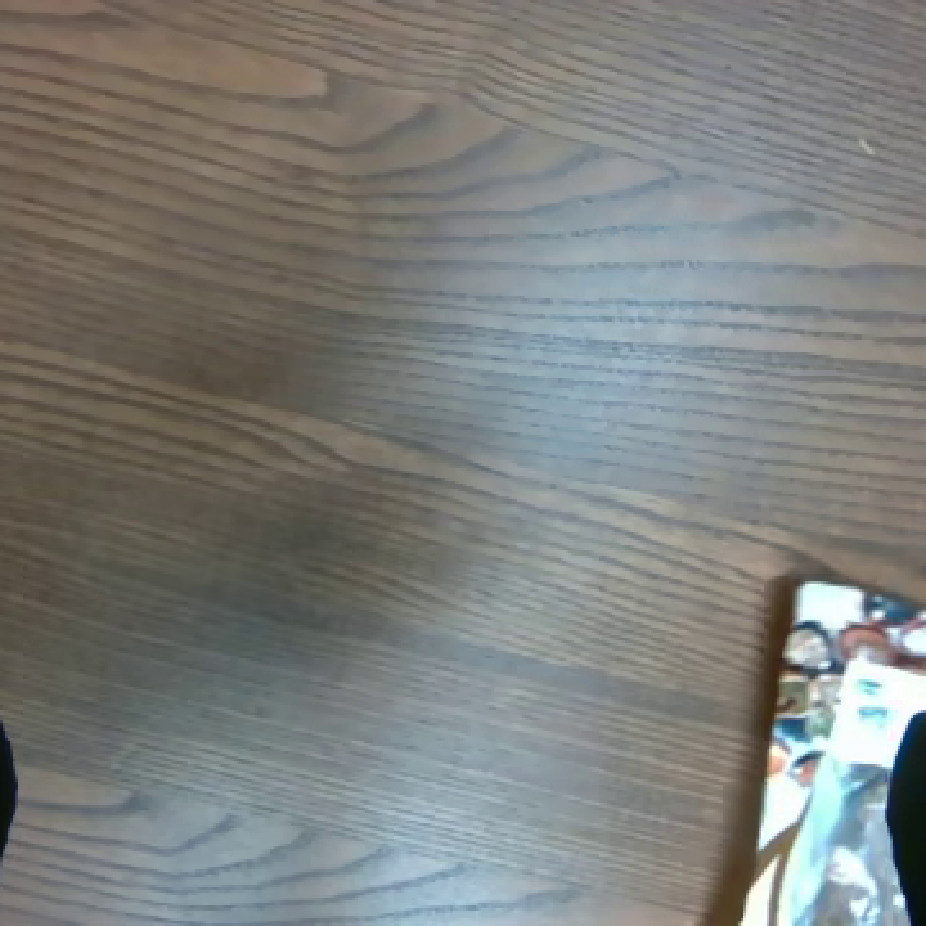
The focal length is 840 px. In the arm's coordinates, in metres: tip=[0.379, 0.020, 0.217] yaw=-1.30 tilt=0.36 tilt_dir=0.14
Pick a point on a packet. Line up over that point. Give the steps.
Packet: pixel (888, 659)
Spot straight below the gripper: (407, 496)
Error right in the picture ≈ 0.194 m
Error up in the picture ≈ -0.065 m
Picture right, in the arm's axes = (cos(yaw), sin(yaw)) = (cos(-1.30), sin(-1.30)) = (0.267, -0.964)
Picture up, in the arm's axes = (-sin(yaw), cos(yaw)) = (0.964, 0.267)
Move = error right × picture right + error up × picture up = 0.194 × (0.267, -0.964) + (-0.065) × (0.964, 0.267) = (-0.011, -0.204) m
Target = tip + move = (0.379, 0.020) + (-0.011, -0.204) = (0.368, -0.184) m
Length of the move = √((-0.011)² + (-0.204)²) = 0.204 m
Lined up before moving (within 0.02 m)? 0.204 ≥ 0.02, so no
